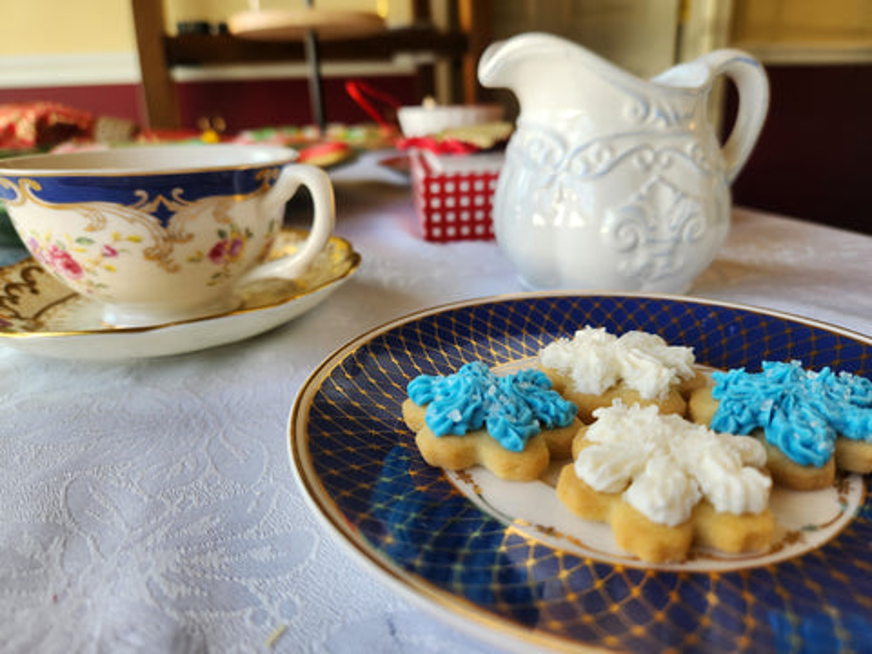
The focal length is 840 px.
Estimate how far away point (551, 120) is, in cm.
37.3
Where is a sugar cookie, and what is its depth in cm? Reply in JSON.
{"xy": [669, 484], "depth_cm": 23.4}
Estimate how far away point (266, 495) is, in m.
0.264
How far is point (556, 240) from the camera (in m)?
0.377
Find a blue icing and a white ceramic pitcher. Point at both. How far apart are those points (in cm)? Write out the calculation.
Blue icing: pixel (491, 404), depth ≈ 26.7 cm
White ceramic pitcher: pixel (616, 164), depth ≈ 36.1 cm
Offset across the image ≈ 11.2 cm
Depth offset = 36.1 - 26.7 = 9.4 cm
Distance = sqrt(offset across the image^2 + depth offset^2) = sqrt(11.2^2 + 9.4^2) = 14.6 cm
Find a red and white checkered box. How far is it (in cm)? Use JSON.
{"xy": [455, 195], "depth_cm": 50.2}
